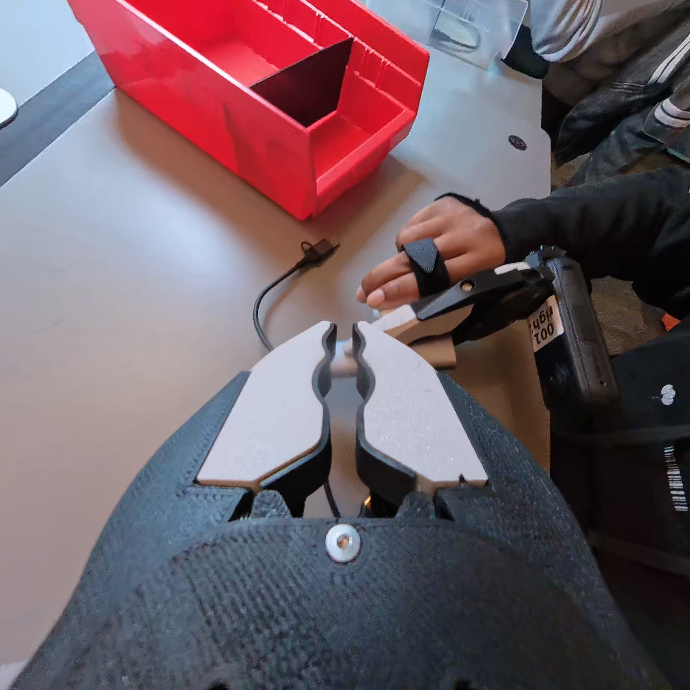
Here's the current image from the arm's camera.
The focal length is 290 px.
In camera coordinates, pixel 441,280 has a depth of 193 mm.
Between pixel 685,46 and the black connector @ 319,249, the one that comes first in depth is the black connector @ 319,249.
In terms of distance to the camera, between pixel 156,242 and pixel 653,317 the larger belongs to pixel 653,317.
